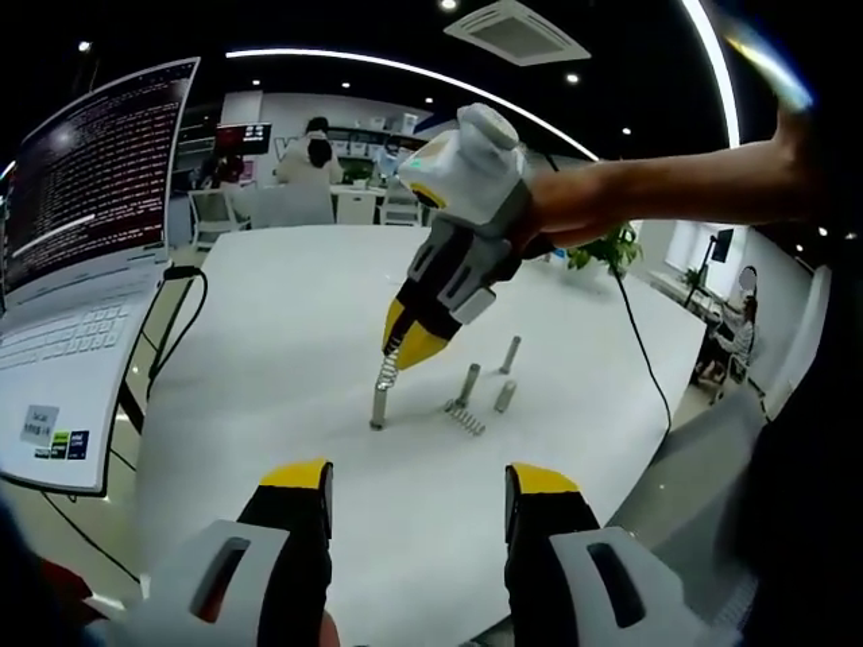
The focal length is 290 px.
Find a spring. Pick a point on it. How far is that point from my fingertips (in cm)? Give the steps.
Where the fingertips would meet: pixel (433, 470), depth ≈ 11.6 cm
Spring: pixel (460, 414), depth ≈ 31.6 cm
Ahead = object depth - fingertip depth = 31.6 - 11.6 = 20.0 cm
Right of the fingertips ≈ 3.7 cm
Down from the fingertips ≈ 3.1 cm
Total distance = √(ahead² + right² + down²) = √(20.0² + 3.7² + 3.1²) = 20.6 cm
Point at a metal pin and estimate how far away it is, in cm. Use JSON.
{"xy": [517, 340], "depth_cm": 37.4}
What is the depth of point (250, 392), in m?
0.28
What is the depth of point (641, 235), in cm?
418.8
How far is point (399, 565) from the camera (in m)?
0.17
